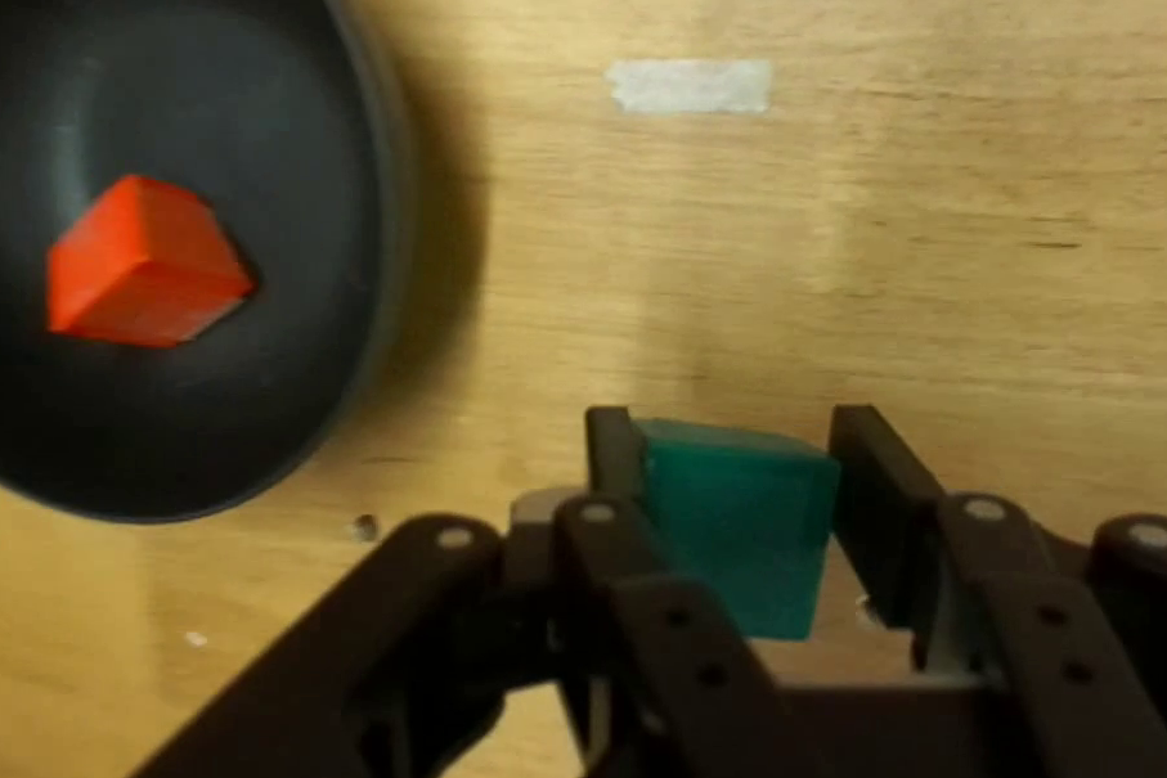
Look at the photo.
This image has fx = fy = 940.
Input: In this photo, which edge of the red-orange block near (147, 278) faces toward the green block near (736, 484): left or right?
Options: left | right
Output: right
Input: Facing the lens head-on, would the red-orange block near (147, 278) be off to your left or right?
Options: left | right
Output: right
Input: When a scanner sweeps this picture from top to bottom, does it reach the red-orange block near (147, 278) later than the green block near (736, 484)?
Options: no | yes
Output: no
